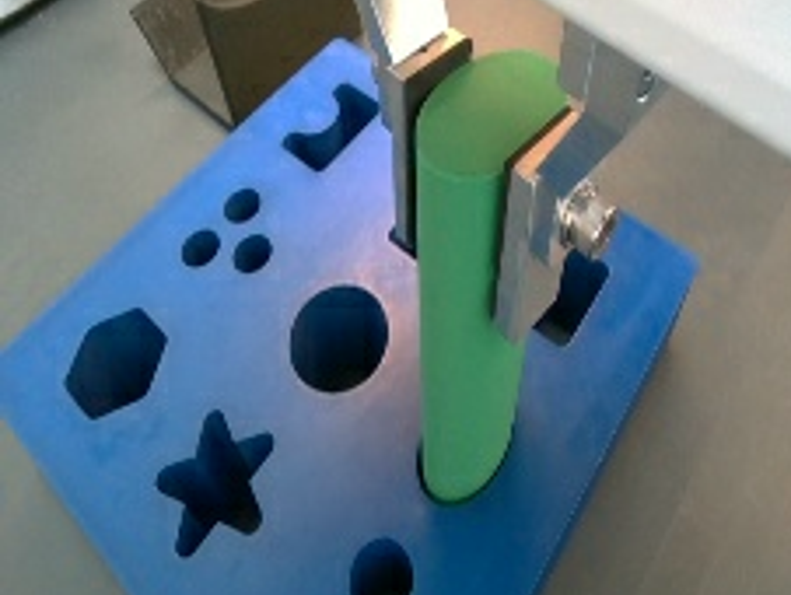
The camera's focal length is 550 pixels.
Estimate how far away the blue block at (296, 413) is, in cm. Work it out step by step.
Physical size ~ 23.0 cm
Endpoints: (80, 281), (546, 566)
Size in the image = sqrt((546 - 80)**2 + (566 - 281)**2) = 546 px
Depth = focal length * physical size / size in the image = 550 * 23.0 / 546 = 23.2 cm
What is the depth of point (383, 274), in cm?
25.1
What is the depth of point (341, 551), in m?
0.199
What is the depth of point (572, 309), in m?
0.282
